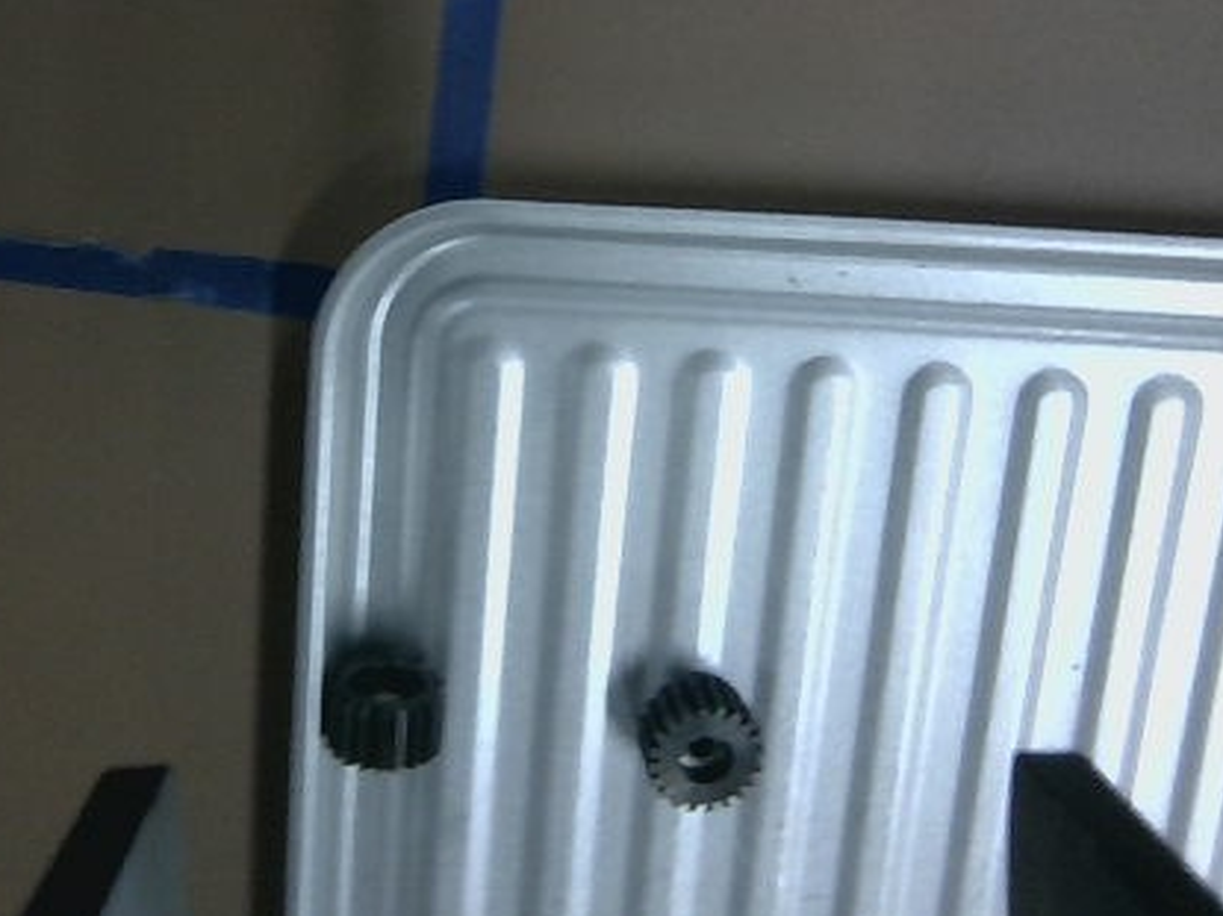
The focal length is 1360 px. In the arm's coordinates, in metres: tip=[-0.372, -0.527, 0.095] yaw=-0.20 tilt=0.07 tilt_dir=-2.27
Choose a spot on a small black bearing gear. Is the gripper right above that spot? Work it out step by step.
Small black bearing gear: pixel (696, 726)
Spot straight below the gripper: (567, 548)
Offset right in the picture ≈ 0.022 m
Offset up in the picture ≈ -0.029 m
Picture right, in the arm's axes = (cos(yaw), sin(yaw)) = (cos(-0.20), sin(-0.20)) = (0.980, -0.199)
Picture up, in the arm's axes = (-sin(yaw), cos(yaw)) = (0.199, 0.980)
Move = offset right × picture right + offset up × picture up = 0.022 × (0.980, -0.199) + (-0.029) × (0.199, 0.980) = (0.016, -0.033) m
Target = tip + move = (-0.372, -0.527) + (0.016, -0.033) = (-0.356, -0.560) m
Distance to move = √(0.016² + (-0.033)²) = 0.037 m
Lined up (within 0.02 m)? 0.037 ≥ 0.02, so no
